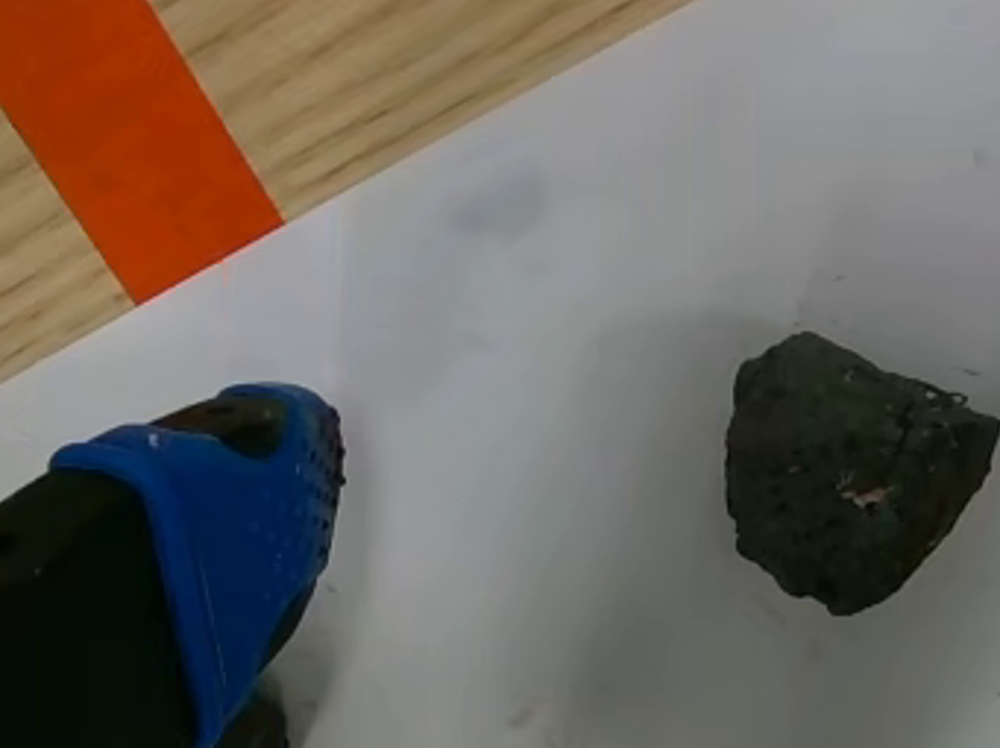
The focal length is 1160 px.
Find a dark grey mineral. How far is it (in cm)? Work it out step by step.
Pixel: (854, 462)
Edge pixels: (790, 594), (884, 370)
Apparent size = √((884 − 790)² + (594 − 370)²) = 243 px
Physical size ≈ 2.3 cm
Depth = focal length × physical size / apparent size = 1160 × 2.3 / 243 = 11.0 cm
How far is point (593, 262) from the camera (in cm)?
11.3
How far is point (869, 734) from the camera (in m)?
0.132
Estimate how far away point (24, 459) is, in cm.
13.0
